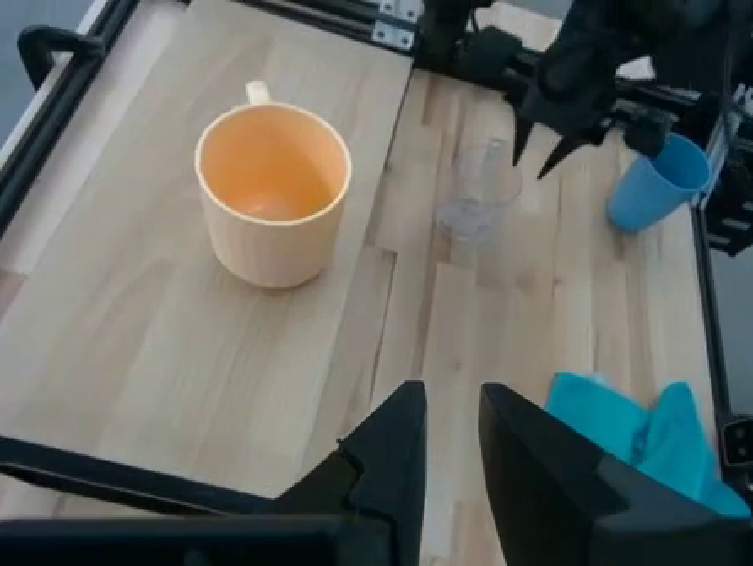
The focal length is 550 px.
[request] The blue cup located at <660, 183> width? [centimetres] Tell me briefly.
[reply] Best guess: 6.8 cm.
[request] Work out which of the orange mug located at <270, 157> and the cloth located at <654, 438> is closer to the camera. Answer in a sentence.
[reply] The orange mug is closest.
